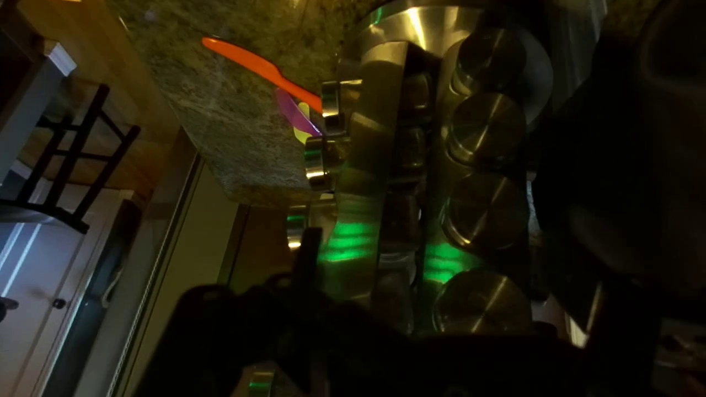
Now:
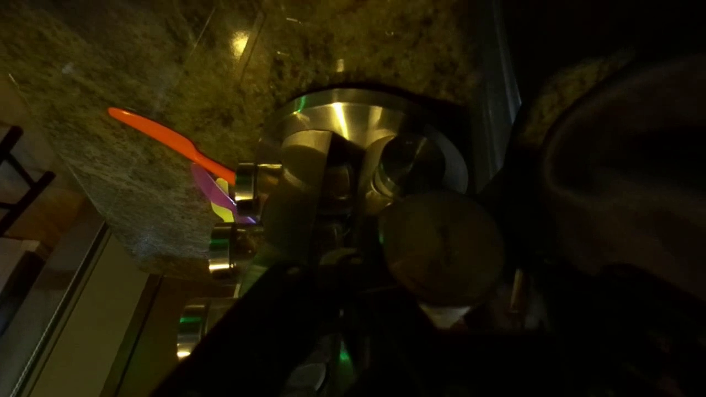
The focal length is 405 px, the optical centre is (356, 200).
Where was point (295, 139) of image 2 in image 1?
[373, 54]
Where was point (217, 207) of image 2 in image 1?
[299, 132]
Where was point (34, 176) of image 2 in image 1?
[123, 130]
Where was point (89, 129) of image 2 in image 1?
[185, 62]
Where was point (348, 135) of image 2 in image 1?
[425, 43]
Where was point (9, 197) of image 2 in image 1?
[104, 151]
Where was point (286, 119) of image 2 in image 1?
[362, 34]
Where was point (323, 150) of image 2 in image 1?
[400, 62]
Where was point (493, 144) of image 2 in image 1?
[582, 41]
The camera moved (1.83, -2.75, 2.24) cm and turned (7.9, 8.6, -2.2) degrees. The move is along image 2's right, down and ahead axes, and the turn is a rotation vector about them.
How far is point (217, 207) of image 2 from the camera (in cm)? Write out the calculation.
Match in image 1: (299, 132)
Lens distortion: small
Corrected for the turn = (299, 132) rotated by (-7.9, -8.6, 2.2) degrees = (238, 184)
Parallax in y = 184 - 207 = -23 px
Pixels from centre = 184 - 200 = -16 px
Depth = (focal length * move down - pixels from centre * move ahead) / parallax = (405 * (-2.75) - (-16) * 2.24) / (-23) = (-1113.75 - (-35.84)) / (-23) = -1077.91 / (-23) = 46.9 cm
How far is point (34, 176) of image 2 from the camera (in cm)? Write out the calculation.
Match in image 1: (123, 130)
Lens distortion: small
Corrected for the turn = (123, 130) rotated by (-7.9, -8.6, 2.2) degrees = (41, 171)
Parallax in x = 41 - 34 = 7 px, too small to triangulate
Depth by eye ≈ 216.9 cm
